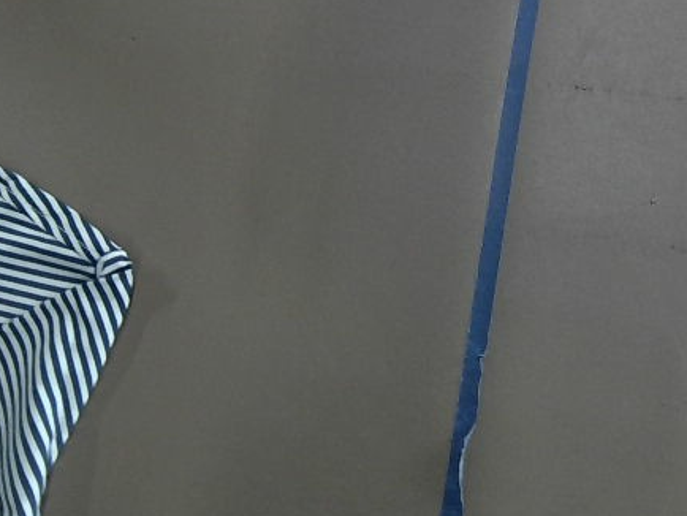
(1) Distance of the surface at <436, 239> relative to the surface at <328, 387> (mm)?
Solution: 90
(2) What is the distance between the camera and the surface at <545, 412> (mm)?
Solution: 336
(3) Depth to the surface at <501, 317>, please. Use mm.
Solution: 350
(4) Depth of the surface at <683, 450> from the viewer (mm)?
Solution: 322
(5) Measure how far the surface at <545, 412> and the surface at <497, 130> are from each other. Use mm.
Solution: 144
(6) Find the distance between the surface at <328, 387> and the camera. Use mm.
Solution: 356
